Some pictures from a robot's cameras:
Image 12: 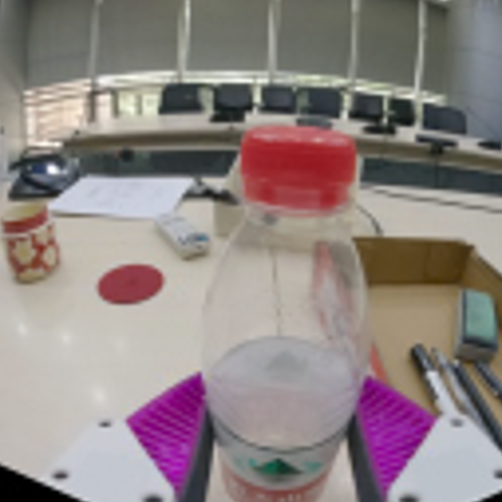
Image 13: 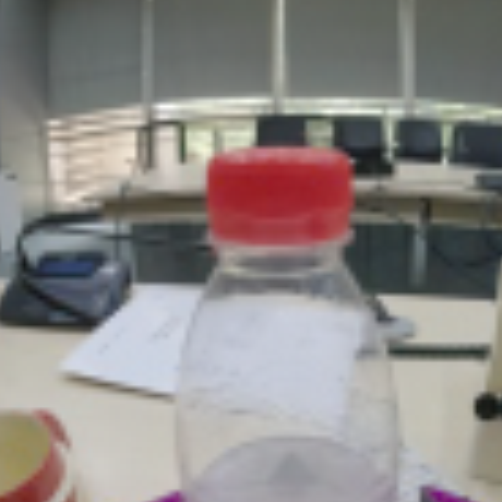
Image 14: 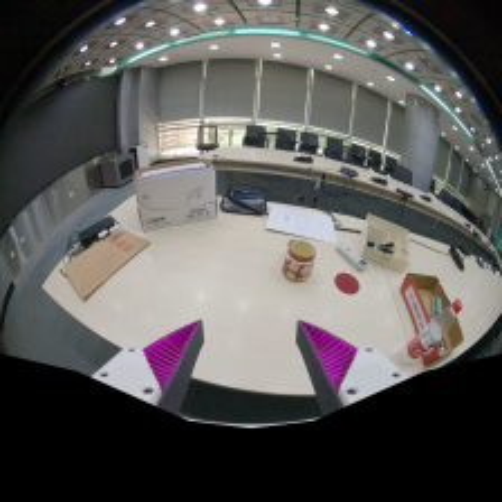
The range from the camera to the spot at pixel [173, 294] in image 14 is 49.3 cm.
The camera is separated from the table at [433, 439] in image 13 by 33.4 cm.
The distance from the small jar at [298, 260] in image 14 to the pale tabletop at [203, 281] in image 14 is 27.4 cm.
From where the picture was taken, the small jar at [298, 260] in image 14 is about 51.5 cm away.
